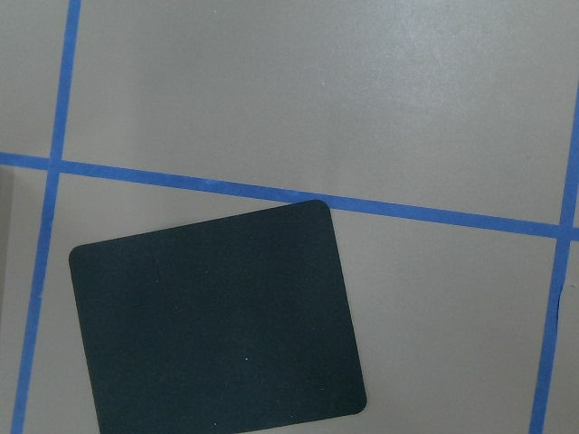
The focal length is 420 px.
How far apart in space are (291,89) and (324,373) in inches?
8.61

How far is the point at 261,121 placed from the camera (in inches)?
12.66

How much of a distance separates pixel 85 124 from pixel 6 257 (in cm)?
12.4

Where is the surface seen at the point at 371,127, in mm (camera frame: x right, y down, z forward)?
(62, -67, 317)

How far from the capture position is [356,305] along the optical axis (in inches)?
12.46

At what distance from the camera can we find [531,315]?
308 mm

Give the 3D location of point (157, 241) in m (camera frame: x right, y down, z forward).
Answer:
(-0.103, 0.020, 0.325)

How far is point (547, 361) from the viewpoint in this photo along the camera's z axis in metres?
0.31

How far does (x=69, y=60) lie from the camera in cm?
33.1

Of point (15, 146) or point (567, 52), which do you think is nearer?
point (567, 52)

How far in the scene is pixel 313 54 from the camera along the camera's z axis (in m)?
0.32

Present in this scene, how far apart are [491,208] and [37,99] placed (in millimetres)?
363

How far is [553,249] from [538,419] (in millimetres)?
127

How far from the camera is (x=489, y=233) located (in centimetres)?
31.1

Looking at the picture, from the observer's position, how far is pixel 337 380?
0.32 m

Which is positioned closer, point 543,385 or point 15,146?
point 543,385

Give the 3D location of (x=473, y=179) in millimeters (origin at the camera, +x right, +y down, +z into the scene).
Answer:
(137, -27, 312)

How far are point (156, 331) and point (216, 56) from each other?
0.22m

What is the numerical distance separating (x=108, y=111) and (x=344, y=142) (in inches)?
7.36

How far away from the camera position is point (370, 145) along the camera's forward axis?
31.7cm

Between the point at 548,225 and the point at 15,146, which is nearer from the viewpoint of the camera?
the point at 548,225
